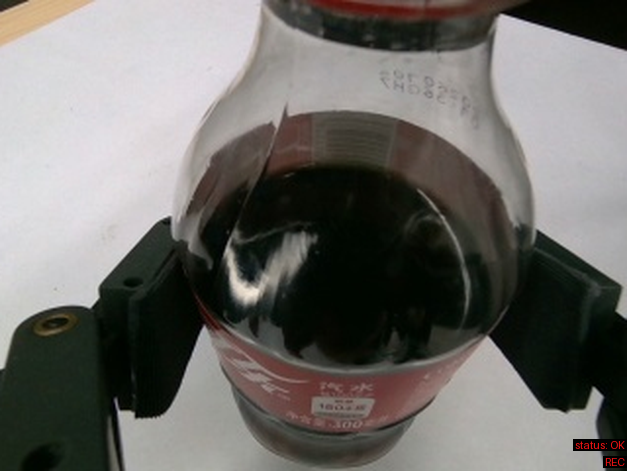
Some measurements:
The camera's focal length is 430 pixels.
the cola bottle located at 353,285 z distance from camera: 0.068m
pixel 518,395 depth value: 0.190m
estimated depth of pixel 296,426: 0.095m
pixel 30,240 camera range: 0.225m
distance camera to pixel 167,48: 0.342m
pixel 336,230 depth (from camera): 0.066m
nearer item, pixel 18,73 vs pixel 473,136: pixel 473,136
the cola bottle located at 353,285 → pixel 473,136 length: 0.030m
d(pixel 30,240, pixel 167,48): 0.197m
